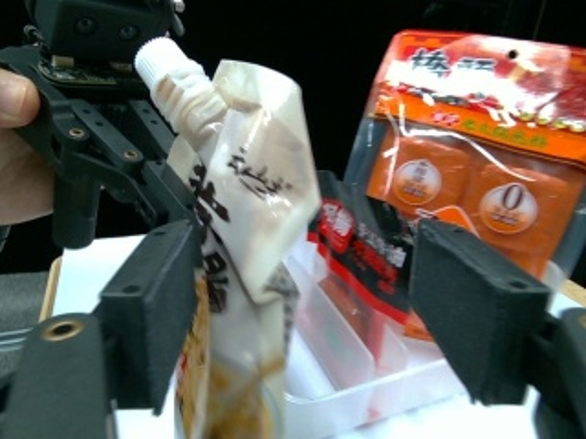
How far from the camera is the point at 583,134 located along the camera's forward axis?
0.296 m

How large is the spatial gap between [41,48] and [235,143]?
13.3 centimetres

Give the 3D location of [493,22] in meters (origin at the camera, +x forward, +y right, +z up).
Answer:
(1.279, 0.628, 0.619)

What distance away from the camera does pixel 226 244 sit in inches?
4.56

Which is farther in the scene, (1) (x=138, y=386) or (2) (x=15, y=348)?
(2) (x=15, y=348)

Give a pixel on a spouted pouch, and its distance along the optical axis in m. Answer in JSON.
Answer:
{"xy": [249, 211], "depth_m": 0.113}

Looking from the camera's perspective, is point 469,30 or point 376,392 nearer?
point 376,392

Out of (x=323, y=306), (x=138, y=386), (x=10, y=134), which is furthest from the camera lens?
(x=323, y=306)

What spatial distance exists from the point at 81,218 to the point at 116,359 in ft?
0.597

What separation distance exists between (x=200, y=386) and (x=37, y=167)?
16.5 cm

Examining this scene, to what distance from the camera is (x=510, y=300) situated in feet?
0.231

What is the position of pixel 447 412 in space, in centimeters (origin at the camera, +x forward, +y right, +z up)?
(28.8, 11.0, -13.7)

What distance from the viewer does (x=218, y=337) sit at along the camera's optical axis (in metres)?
0.117

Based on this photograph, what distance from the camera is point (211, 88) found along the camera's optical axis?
0.134m

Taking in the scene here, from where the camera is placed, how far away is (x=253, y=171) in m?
0.114

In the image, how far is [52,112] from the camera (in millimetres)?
156

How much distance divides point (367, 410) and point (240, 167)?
204 millimetres

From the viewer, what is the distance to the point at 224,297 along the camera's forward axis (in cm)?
11.6
